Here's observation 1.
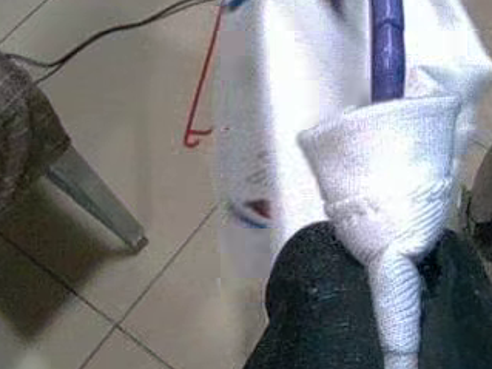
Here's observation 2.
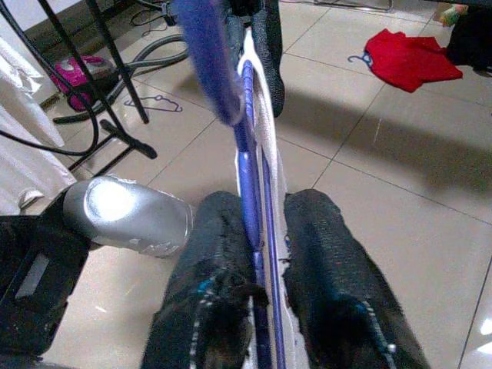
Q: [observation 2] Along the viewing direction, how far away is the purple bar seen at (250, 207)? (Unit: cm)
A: 7.7cm.
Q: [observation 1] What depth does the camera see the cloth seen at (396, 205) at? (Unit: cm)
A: 7.1cm.
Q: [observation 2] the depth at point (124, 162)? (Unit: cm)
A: 135.3cm.
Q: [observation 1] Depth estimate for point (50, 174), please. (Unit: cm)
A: 79.2cm.
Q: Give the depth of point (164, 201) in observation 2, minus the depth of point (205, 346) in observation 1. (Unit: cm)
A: -42.8cm.
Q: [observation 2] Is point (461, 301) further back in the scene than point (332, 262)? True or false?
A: True.
